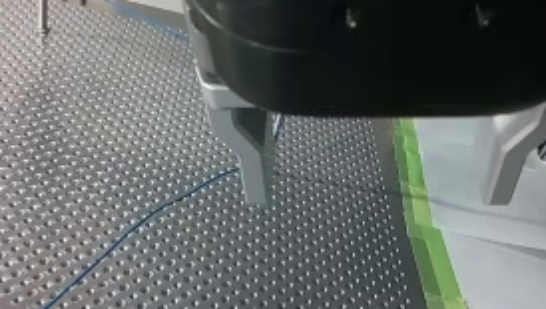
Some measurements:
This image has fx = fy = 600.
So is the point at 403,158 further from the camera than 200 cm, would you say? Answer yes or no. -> no
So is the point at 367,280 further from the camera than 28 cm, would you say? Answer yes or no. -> yes
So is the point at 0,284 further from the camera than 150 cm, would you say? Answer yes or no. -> no
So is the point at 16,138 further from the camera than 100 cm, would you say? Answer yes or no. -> no
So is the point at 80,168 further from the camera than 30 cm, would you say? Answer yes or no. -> yes
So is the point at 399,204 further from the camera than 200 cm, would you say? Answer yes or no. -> no
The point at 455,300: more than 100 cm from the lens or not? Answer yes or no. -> no
